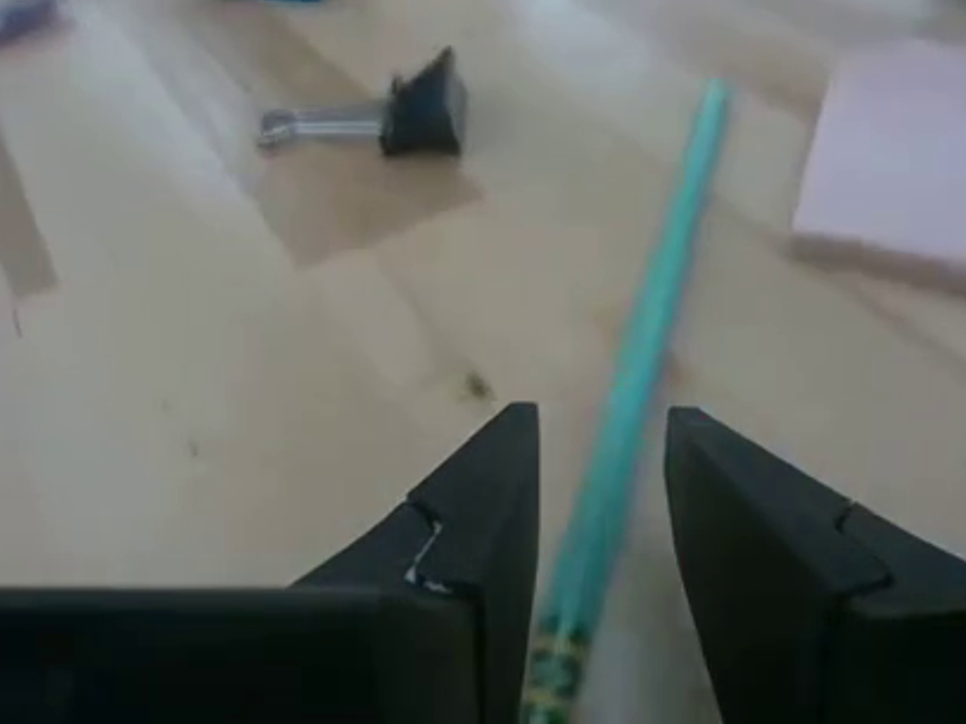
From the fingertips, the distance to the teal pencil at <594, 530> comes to 1.6 cm.
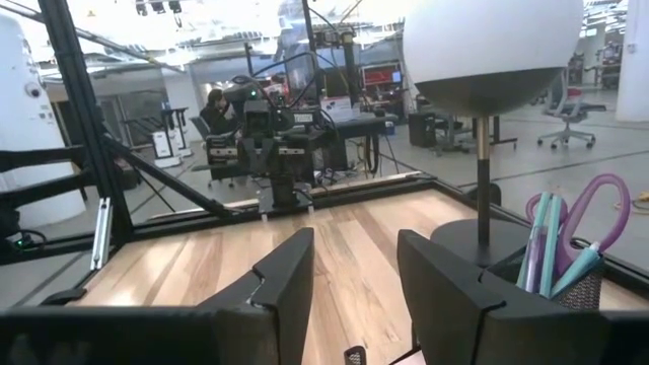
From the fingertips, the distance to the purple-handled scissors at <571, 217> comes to 27.3 cm.
